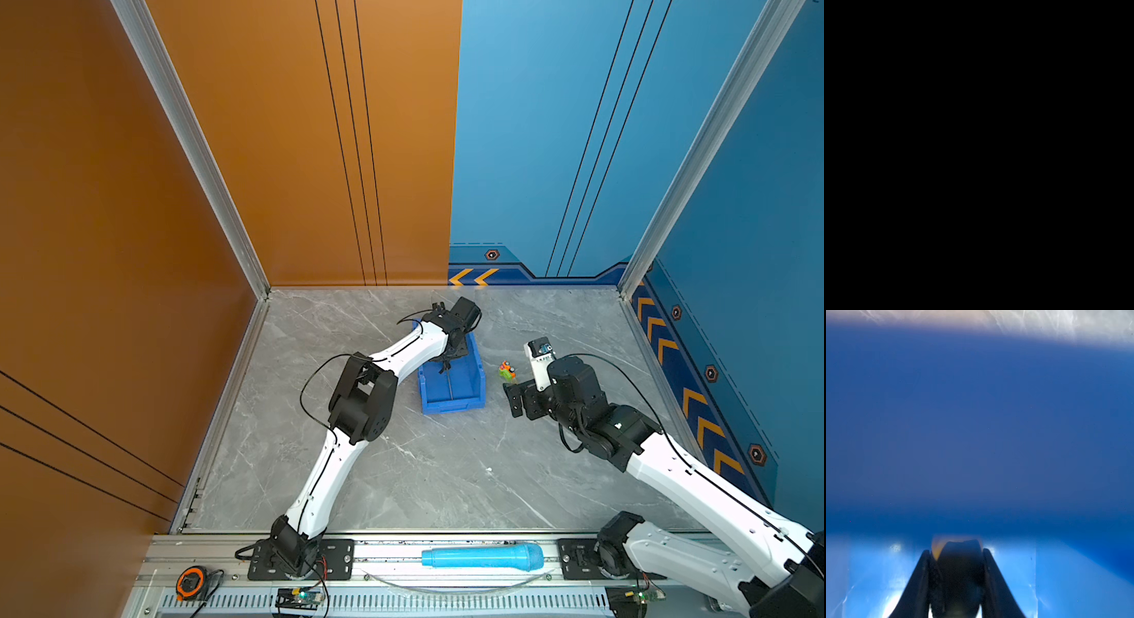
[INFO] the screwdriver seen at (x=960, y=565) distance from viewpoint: 3 in
